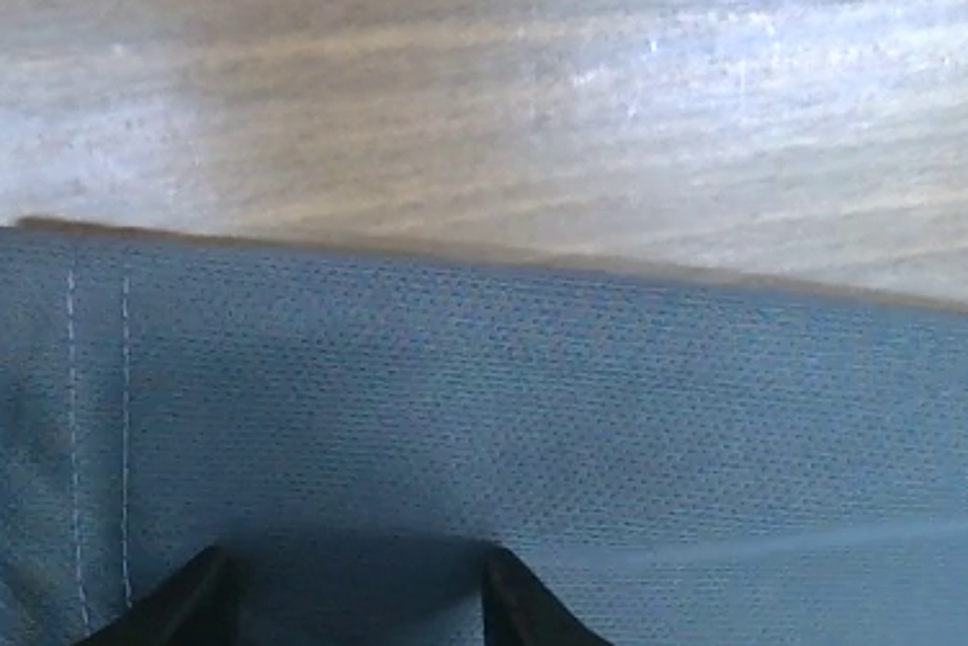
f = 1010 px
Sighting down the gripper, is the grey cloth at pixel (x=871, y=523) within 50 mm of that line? No
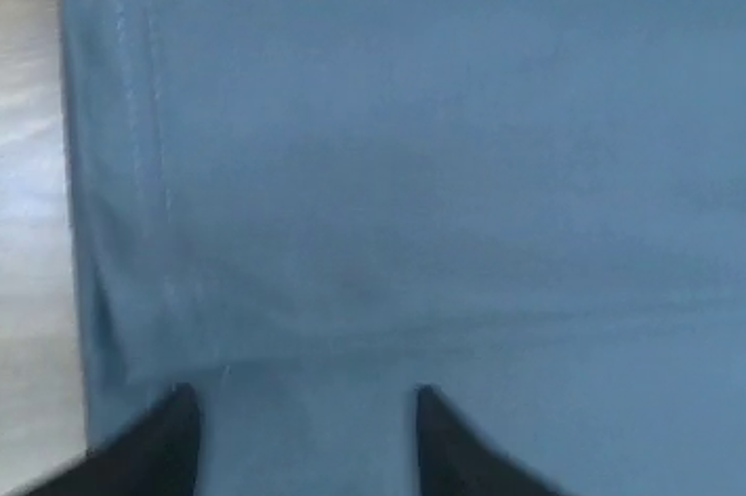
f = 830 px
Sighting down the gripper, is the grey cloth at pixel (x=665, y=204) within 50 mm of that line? No
